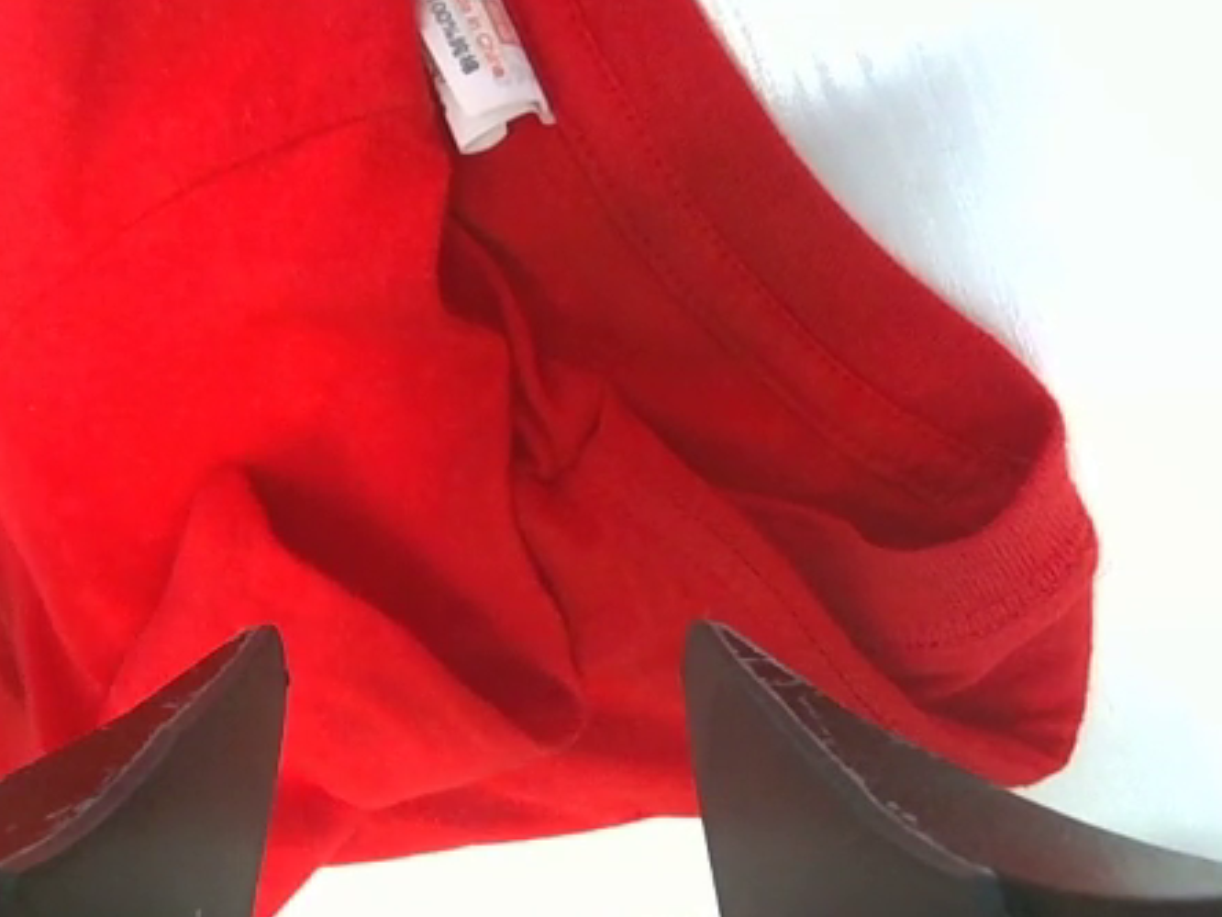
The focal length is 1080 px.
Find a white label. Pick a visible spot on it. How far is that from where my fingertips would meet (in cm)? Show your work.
Where the fingertips would meet: at (480, 651), depth ≈ 14.9 cm
White label: at (483, 42), depth ≈ 14.3 cm
Ahead = object depth − fingertip depth = 14.3 − 14.9 = -0.6 cm
Right of the fingertips ≈ 0.0 cm
Down from the fingertips ≈ -8.2 cm
Total distance = √(ahead² + right² + down²) = √((-0.6)² + 0.0² + (-8.2)²) = 8.2 cm
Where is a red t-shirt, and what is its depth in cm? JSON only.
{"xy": [158, 342], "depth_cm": 19.3}
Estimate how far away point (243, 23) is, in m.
0.153
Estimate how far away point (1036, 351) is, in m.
0.152
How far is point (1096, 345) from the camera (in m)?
0.148
